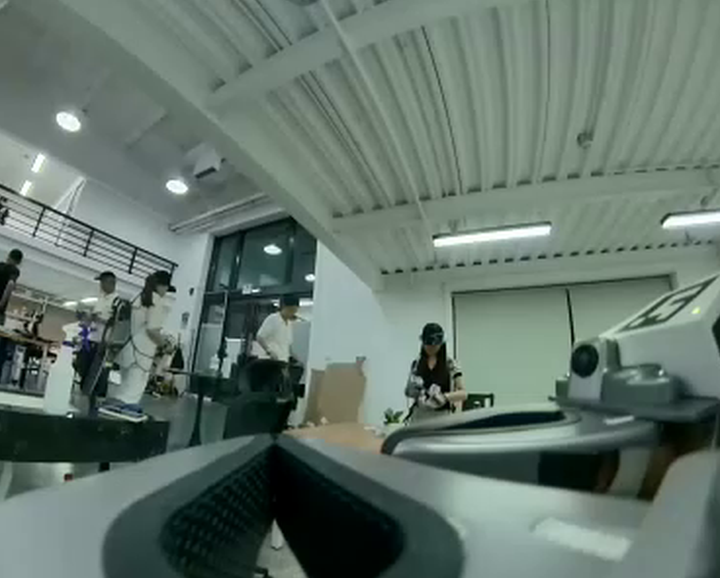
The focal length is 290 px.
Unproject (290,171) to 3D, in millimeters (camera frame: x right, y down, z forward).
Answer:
(-560, -1016, 2389)

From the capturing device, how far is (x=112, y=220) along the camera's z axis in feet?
17.582

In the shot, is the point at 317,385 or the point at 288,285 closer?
the point at 317,385

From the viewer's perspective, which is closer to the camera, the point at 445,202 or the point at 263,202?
the point at 445,202

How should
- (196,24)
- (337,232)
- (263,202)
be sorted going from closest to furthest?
(196,24), (337,232), (263,202)

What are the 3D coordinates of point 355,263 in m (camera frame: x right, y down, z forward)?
(-0.058, -0.332, 3.890)

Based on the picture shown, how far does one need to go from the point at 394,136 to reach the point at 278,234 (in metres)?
4.846

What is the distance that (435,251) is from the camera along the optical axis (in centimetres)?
413.7

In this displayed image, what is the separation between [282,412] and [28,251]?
6.273 meters

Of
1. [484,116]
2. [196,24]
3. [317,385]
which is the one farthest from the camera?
[317,385]

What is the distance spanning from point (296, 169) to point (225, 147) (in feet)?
2.390

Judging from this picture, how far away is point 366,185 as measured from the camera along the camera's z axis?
2754 mm

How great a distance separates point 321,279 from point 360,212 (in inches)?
94.20

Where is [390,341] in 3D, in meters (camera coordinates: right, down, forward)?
(0.485, 0.820, 4.677)

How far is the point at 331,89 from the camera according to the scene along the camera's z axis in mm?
1735

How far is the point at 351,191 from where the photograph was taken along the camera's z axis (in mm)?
2804

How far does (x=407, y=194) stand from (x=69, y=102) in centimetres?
635.8

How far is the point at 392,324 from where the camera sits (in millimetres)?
4753

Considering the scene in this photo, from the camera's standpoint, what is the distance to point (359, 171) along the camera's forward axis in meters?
2.566

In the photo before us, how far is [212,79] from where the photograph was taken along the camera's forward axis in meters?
1.549

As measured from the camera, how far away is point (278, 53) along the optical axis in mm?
1398

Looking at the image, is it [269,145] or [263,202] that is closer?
[269,145]

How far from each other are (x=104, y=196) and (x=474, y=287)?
26.337 ft
